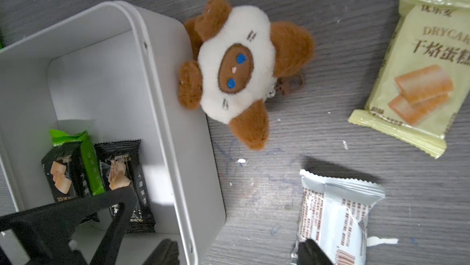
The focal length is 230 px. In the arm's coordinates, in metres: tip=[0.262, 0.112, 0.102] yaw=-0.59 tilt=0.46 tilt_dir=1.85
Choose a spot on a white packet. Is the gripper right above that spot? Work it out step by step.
White packet: at (336, 220)
Going straight down, the gripper lands at: (288, 167)
Error right in the image ≈ 0.038 m
Error up in the image ≈ -0.026 m
Image right, in the arm's axes = (cos(yaw), sin(yaw)) = (cos(-0.59), sin(-0.59)) = (0.831, -0.556)
Image up, in the arm's axes = (-sin(yaw), cos(yaw)) = (0.556, 0.831)
Move = error right × image right + error up × image up = 0.038 × (0.831, -0.556) + (-0.026) × (0.556, 0.831) = (0.017, -0.043) m
Target = tip + move = (0.262, 0.112) + (0.017, -0.043) = (0.279, 0.069) m
Length of the move = √(0.017² + (-0.043)²) = 0.046 m
Lined up (within 0.02 m)? 0.046 ≥ 0.02, so no
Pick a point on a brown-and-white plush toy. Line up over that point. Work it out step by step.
Brown-and-white plush toy: at (237, 73)
Going straight down, the gripper lands at: (288, 167)
Error right in the image ≈ -0.026 m
Error up in the image ≈ 0.068 m
Image right, in the arm's axes = (cos(yaw), sin(yaw)) = (cos(-0.59), sin(-0.59)) = (0.831, -0.556)
Image up, in the arm's axes = (-sin(yaw), cos(yaw)) = (0.556, 0.831)
Move = error right × image right + error up × image up = -0.026 × (0.831, -0.556) + 0.068 × (0.556, 0.831) = (0.016, 0.071) m
Target = tip + move = (0.262, 0.112) + (0.016, 0.071) = (0.278, 0.183) m
Length of the move = √(0.016² + 0.071²) = 0.073 m
Lined up to begin with (within 0.02 m)? 0.073 ≥ 0.02, so no
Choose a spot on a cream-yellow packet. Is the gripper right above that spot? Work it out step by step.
Cream-yellow packet: at (434, 69)
Going straight down, the gripper lands at: (288, 167)
Error right in the image ≈ 0.082 m
Error up in the image ≈ 0.070 m
Image right, in the arm's axes = (cos(yaw), sin(yaw)) = (cos(-0.59), sin(-0.59)) = (0.831, -0.556)
Image up, in the arm's axes = (-sin(yaw), cos(yaw)) = (0.556, 0.831)
Move = error right × image right + error up × image up = 0.082 × (0.831, -0.556) + 0.070 × (0.556, 0.831) = (0.107, 0.013) m
Target = tip + move = (0.262, 0.112) + (0.107, 0.013) = (0.369, 0.125) m
Length of the move = √(0.107² + 0.013²) = 0.108 m
Lined up (within 0.02 m)? 0.108 ≥ 0.02, so no
